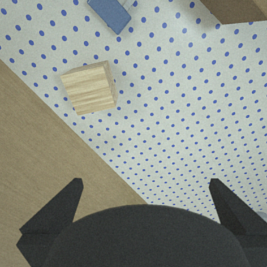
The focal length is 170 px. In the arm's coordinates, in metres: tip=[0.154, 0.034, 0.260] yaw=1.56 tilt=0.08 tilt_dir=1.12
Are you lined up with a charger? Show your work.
Charger: at (112, 13)
Spot straight below the gripper: (138, 103)
Gap right in the picture ≈ -0.026 m
Gap up in the picture ≈ 0.112 m
Picture right, in the arm's axes = (cos(yaw), sin(yaw)) = (cos(1.56), sin(1.56)) = (0.011, 1.000)
Picture up, in the arm's axes = (-sin(yaw), cos(yaw)) = (-1.000, 0.011)
Move = gap right · picture right + gap up · picture up = -0.026 · (0.011, 1.000) + 0.112 · (-1.000, 0.011) = (-0.112, -0.025) m
New position = tip + move = (0.154, 0.034) + (-0.112, -0.025) = (0.042, 0.009) m
Distance to move = √((-0.112)² + (-0.025)²) = 0.115 m
Lined up (within 0.02 m)? 0.115 ≥ 0.02, so no
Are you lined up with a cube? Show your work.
Cube: at (91, 88)
Spot straight below the gripper: (138, 103)
Gap right in the picture ≈ -0.055 m
Gap up in the picture ≈ 0.039 m
Picture right, in the arm's axes = (cos(yaw), sin(yaw)) = (cos(1.56), sin(1.56)) = (0.011, 1.000)
Picture up, in the arm's axes = (-sin(yaw), cos(yaw)) = (-1.000, 0.011)
Move = gap right · picture right + gap up · picture up = -0.055 · (0.011, 1.000) + 0.039 · (-1.000, 0.011) = (-0.040, -0.055) m
New position = tip + move = (0.154, 0.034) + (-0.040, -0.055) = (0.114, -0.021) m
Distance to move = √((-0.040)² + (-0.055)²) = 0.068 m
Lined up (within 0.02 m)? 0.068 ≥ 0.02, so no
